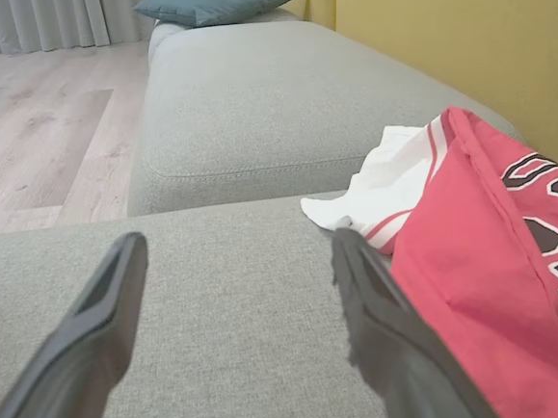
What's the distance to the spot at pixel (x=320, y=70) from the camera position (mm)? Measured from the camera, the spot at pixel (x=320, y=70) is 882 mm away.
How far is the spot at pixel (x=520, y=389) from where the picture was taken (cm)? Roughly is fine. Measured from the camera, the spot at pixel (x=520, y=389) is 20 cm away.
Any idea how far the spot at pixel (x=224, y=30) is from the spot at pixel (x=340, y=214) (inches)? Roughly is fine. A string stretched from the spot at pixel (x=224, y=30) to the spot at pixel (x=340, y=214) would measure 46 in.
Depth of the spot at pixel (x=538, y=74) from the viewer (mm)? From the lens, the spot at pixel (x=538, y=74) is about 701 mm away.
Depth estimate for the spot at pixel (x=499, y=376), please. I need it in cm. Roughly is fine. The spot at pixel (x=499, y=376) appears at a camera distance of 21 cm.
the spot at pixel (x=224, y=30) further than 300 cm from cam No
